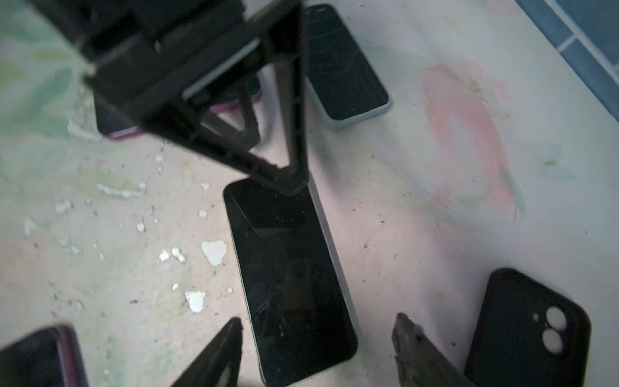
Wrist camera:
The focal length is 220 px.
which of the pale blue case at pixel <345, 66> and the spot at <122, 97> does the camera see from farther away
the pale blue case at pixel <345, 66>
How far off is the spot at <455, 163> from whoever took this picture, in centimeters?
21.8 centimeters
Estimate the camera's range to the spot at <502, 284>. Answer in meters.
0.184 meters
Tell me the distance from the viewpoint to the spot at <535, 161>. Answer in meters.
0.228 meters
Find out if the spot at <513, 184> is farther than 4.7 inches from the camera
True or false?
true
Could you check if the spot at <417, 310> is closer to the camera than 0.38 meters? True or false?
true
